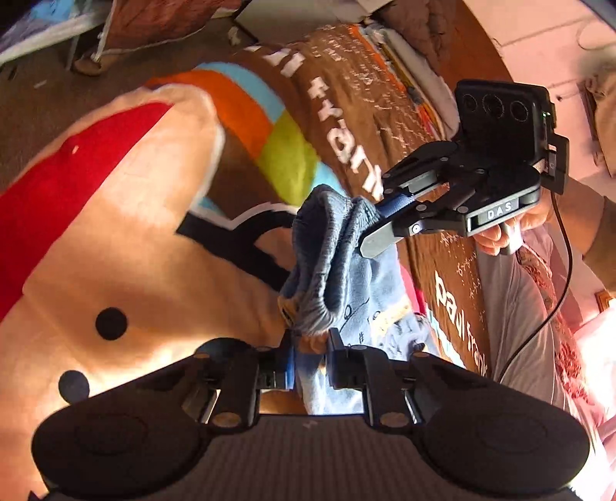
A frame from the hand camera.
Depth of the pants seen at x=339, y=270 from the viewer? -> I'd say 14.6 centimeters.
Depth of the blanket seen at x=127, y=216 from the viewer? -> I'd say 10.8 centimeters.
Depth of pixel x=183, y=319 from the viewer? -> I'd say 12.0 centimeters.
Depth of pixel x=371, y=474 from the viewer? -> I'd say 4.2 centimeters.
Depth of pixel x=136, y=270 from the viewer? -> I'd say 10.7 centimeters.
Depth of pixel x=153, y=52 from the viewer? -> I'd say 55.9 centimeters.
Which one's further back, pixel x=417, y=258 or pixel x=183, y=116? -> Pixel x=417, y=258, I'd say.
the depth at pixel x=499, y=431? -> It's 4.6 centimeters away.
